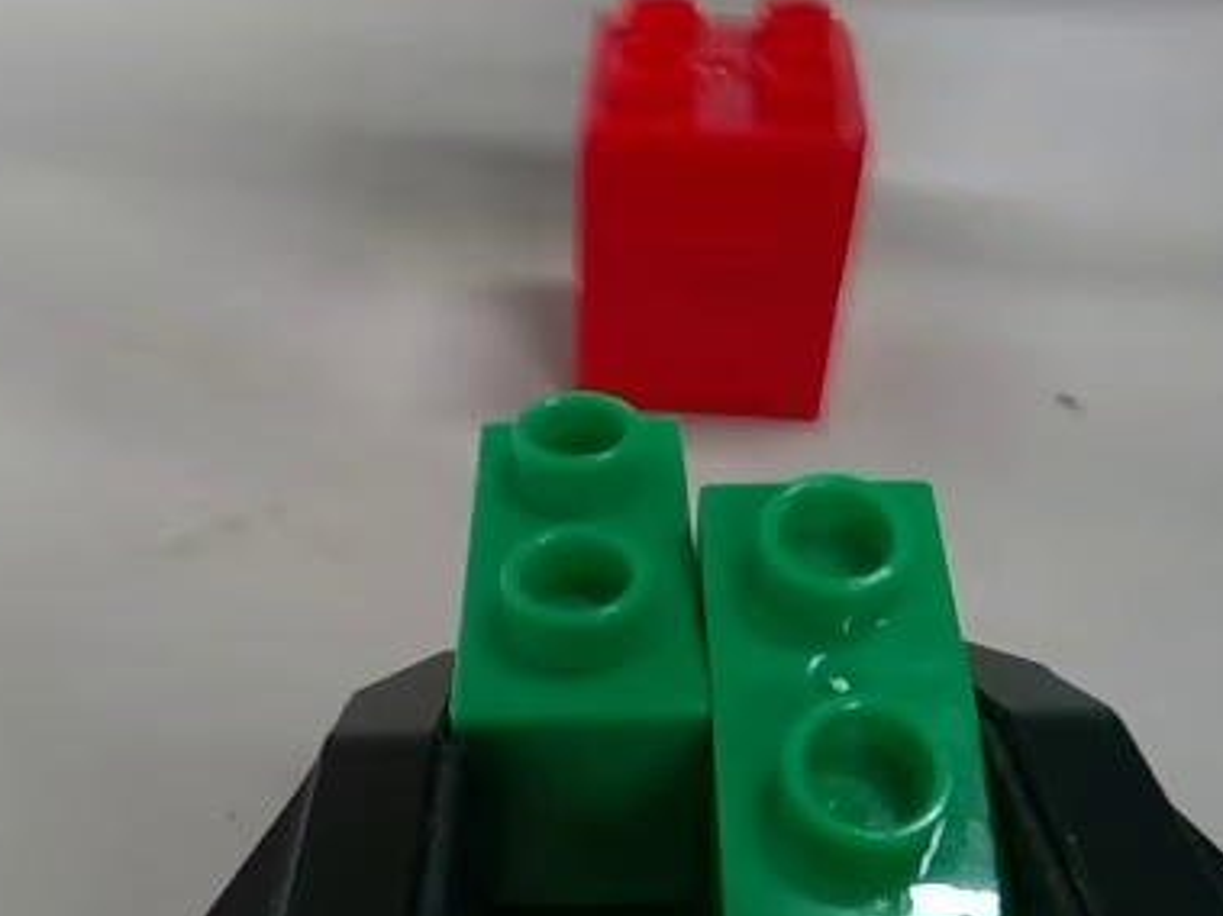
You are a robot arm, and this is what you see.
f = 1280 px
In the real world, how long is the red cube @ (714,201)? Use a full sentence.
At full length, the red cube @ (714,201) measures close to 4.8 cm.

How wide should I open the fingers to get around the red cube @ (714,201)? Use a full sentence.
The red cube @ (714,201) measures 3.2 cm across.

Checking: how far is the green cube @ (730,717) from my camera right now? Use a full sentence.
The green cube @ (730,717) is at a depth of 7.7 cm.

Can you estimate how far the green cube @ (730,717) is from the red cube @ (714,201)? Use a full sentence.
The estimated distance from the green cube @ (730,717) to the red cube @ (714,201) is 8.7 cm.

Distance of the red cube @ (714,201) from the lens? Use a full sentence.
Relative to the camera, the red cube @ (714,201) sits at a depth of 14.5 cm.

